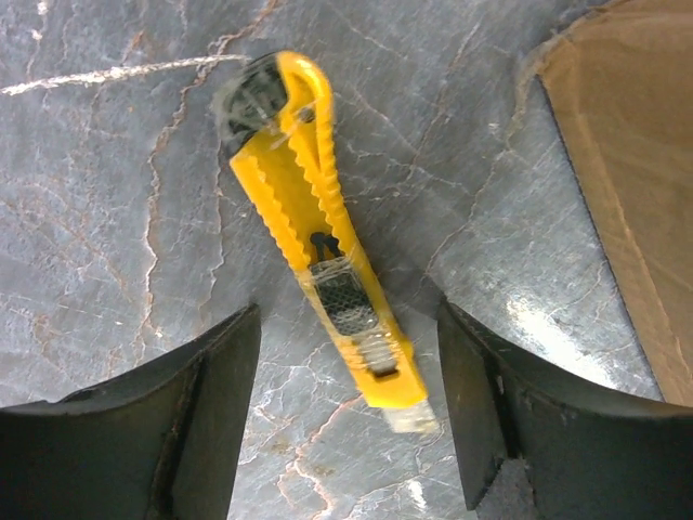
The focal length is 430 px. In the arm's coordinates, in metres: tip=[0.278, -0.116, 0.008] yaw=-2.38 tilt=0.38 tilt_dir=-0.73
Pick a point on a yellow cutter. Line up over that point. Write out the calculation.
Yellow cutter: pixel (273, 111)
Spot straight below the gripper: (348, 314)
Offset right in the image ≈ -0.017 m
Offset up in the image ≈ 0.070 m
Image right, in the arm's axes = (cos(yaw), sin(yaw)) = (cos(-2.38), sin(-2.38)) = (-0.724, -0.690)
Image up, in the arm's axes = (-sin(yaw), cos(yaw)) = (0.690, -0.724)
Move = offset right × image right + offset up × image up = -0.017 × (-0.724, -0.690) + 0.070 × (0.690, -0.724) = (0.061, -0.039) m
New position = tip + move = (0.278, -0.116) + (0.061, -0.039) = (0.339, -0.155) m
Length of the move = √(0.061² + (-0.039)²) = 0.072 m
Already lined up (within 0.02 m)? 0.072 ≥ 0.02, so no
